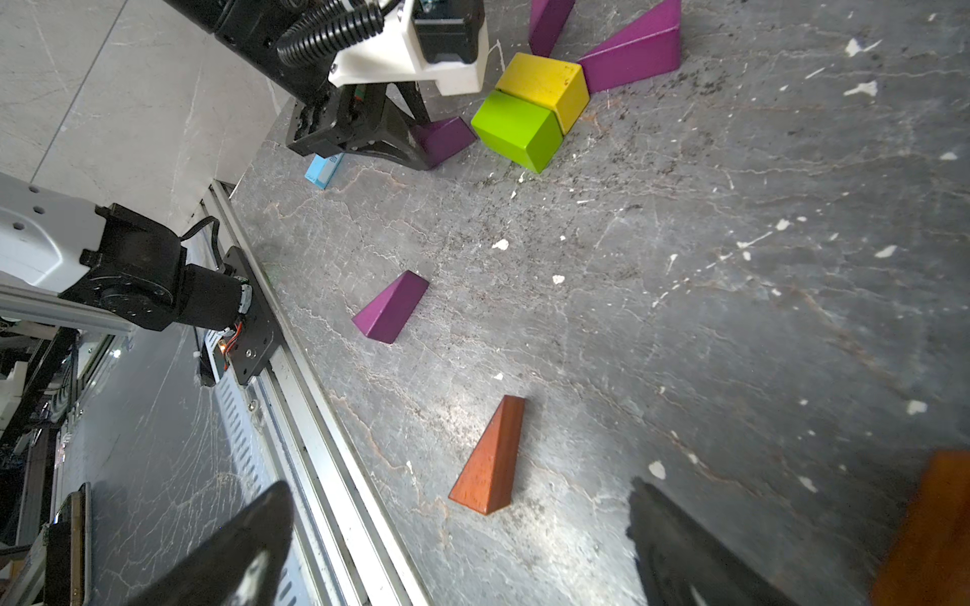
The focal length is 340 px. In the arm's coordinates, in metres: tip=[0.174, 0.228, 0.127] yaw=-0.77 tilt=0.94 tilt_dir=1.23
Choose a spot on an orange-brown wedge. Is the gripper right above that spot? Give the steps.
Orange-brown wedge: pixel (493, 457)
Spot straight below the gripper: (572, 470)
Offset right in the picture ≈ -0.035 m
Offset up in the picture ≈ 0.007 m
Picture right, in the arm's axes = (cos(yaw), sin(yaw)) = (cos(-0.77), sin(-0.77)) = (0.718, -0.696)
Picture up, in the arm's axes = (-sin(yaw), cos(yaw)) = (0.696, 0.718)
Move = offset right * picture right + offset up * picture up = -0.035 * (0.718, -0.696) + 0.007 * (0.696, 0.718) = (-0.020, 0.029) m
New position = tip + move = (0.174, 0.228) + (-0.020, 0.029) = (0.154, 0.257) m
Distance to move = sqrt((-0.020)^2 + 0.029^2) = 0.035 m
Lined up (within 0.02 m)? 0.035 >= 0.02, so no
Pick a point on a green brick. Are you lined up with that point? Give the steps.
Green brick: pixel (517, 128)
Spot straight below the gripper: (572, 470)
Offset right in the picture ≈ -0.008 m
Offset up in the picture ≈ 0.205 m
Picture right, in the arm's axes = (cos(yaw), sin(yaw)) = (cos(-0.77), sin(-0.77)) = (0.718, -0.696)
Picture up, in the arm's axes = (-sin(yaw), cos(yaw)) = (0.696, 0.718)
Move = offset right * picture right + offset up * picture up = -0.008 * (0.718, -0.696) + 0.205 * (0.696, 0.718) = (0.137, 0.153) m
New position = tip + move = (0.174, 0.228) + (0.137, 0.153) = (0.311, 0.381) m
Distance to move = sqrt(0.137^2 + 0.153^2) = 0.205 m
Lined up (within 0.02 m)? 0.205 >= 0.02, so no
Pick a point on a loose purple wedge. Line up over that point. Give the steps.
Loose purple wedge: pixel (390, 306)
Spot straight below the gripper: (572, 470)
Offset right in the picture ≈ -0.120 m
Offset up in the picture ≈ 0.104 m
Picture right, in the arm's axes = (cos(yaw), sin(yaw)) = (cos(-0.77), sin(-0.77)) = (0.718, -0.696)
Picture up, in the arm's axes = (-sin(yaw), cos(yaw)) = (0.696, 0.718)
Move = offset right * picture right + offset up * picture up = -0.120 * (0.718, -0.696) + 0.104 * (0.696, 0.718) = (-0.014, 0.158) m
New position = tip + move = (0.174, 0.228) + (-0.014, 0.158) = (0.160, 0.386) m
Distance to move = sqrt((-0.014)^2 + 0.158^2) = 0.159 m
Lined up before the move (within 0.02 m)? 0.159 >= 0.02, so no
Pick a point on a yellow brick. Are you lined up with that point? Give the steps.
Yellow brick: pixel (543, 86)
Spot straight below the gripper: (572, 470)
Offset right in the picture ≈ 0.013 m, after correcting for the viewing angle (in raw pixels, the point is left of the landing spot)
Offset up in the picture ≈ 0.228 m
Picture right, in the arm's axes = (cos(yaw), sin(yaw)) = (cos(-0.77), sin(-0.77)) = (0.718, -0.696)
Picture up, in the arm's axes = (-sin(yaw), cos(yaw)) = (0.696, 0.718)
Move = offset right * picture right + offset up * picture up = 0.013 * (0.718, -0.696) + 0.228 * (0.696, 0.718) = (0.168, 0.155) m
New position = tip + move = (0.174, 0.228) + (0.168, 0.155) = (0.342, 0.383) m
Distance to move = sqrt(0.168^2 + 0.155^2) = 0.229 m
Lined up (within 0.02 m)? 0.229 >= 0.02, so no
